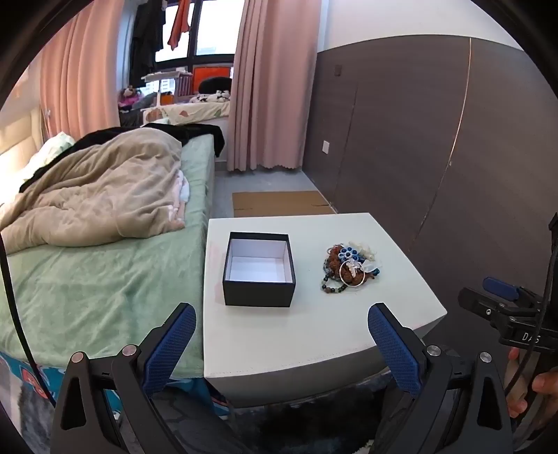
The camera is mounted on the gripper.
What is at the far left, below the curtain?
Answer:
It is a bed with a green sheet and a rumpled beige blanket.
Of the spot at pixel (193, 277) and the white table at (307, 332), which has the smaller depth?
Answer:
The white table at (307, 332) is nearer.
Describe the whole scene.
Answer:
A bedroom is seen from above a white table, which holds an open box and a small pile of hair ties and bracelet-like items. A bed with green sheets and a beige blanket is on the left, and a dark panelled surface is on the right. Pink curtains hang by a window at the back, and gripper jaws show at the bottom.
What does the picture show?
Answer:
It shows a gripper facing a white table with an open box and a pile of small accessories in a bedroom.
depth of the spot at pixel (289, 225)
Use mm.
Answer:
510 mm.
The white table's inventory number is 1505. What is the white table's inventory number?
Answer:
The white table's inventory number is 1505.
